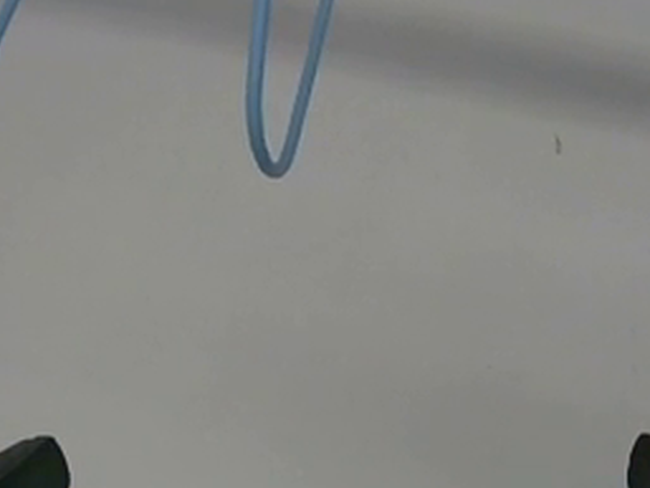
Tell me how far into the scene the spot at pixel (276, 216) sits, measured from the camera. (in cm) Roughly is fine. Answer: ~57 cm
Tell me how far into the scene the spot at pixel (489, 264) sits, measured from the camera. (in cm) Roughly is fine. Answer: ~54 cm
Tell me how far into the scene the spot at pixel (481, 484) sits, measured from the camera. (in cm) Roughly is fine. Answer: ~48 cm
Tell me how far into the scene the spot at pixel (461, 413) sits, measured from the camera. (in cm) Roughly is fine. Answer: ~50 cm
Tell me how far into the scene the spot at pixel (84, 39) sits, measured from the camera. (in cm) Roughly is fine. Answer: ~65 cm
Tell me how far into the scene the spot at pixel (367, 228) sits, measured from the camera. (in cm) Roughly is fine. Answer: ~56 cm
